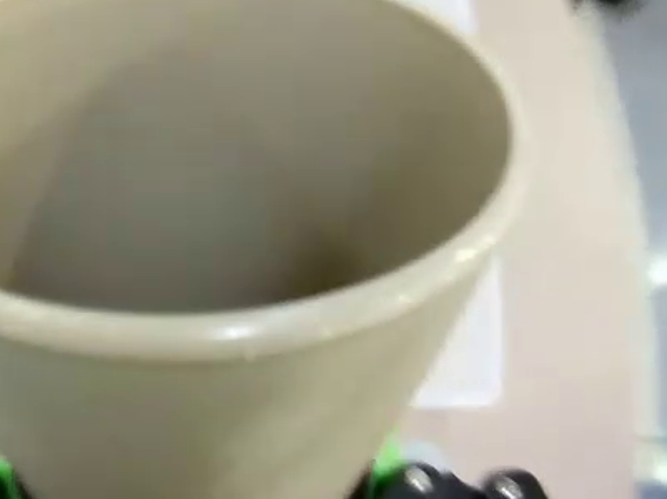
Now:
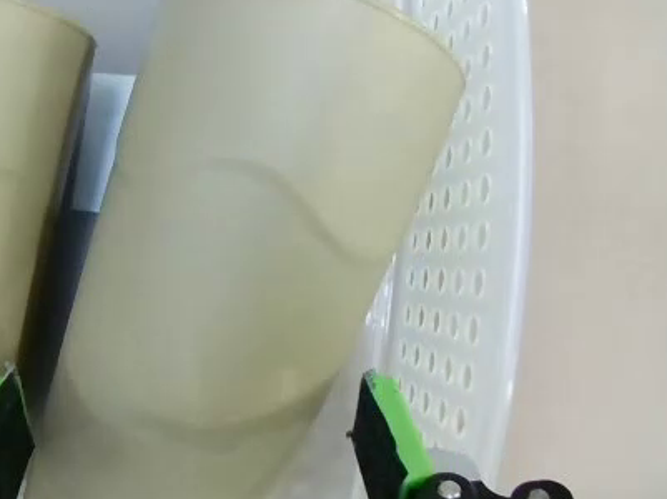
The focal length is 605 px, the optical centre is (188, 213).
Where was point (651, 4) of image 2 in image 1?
[541, 112]
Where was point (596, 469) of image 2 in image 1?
[540, 356]
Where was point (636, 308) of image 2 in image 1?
[545, 270]
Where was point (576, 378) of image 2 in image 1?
[519, 305]
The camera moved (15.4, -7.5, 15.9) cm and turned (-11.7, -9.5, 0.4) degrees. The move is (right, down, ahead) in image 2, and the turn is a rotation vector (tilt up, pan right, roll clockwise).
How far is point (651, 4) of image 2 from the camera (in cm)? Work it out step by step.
Match in image 1: (541, 112)
Lens distortion: too large to triangulate
Depth by eye ~ 21.1 cm
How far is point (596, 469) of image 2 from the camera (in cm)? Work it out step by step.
Match in image 1: (540, 356)
Lens distortion: too large to triangulate
Depth by eye ~ 18.7 cm
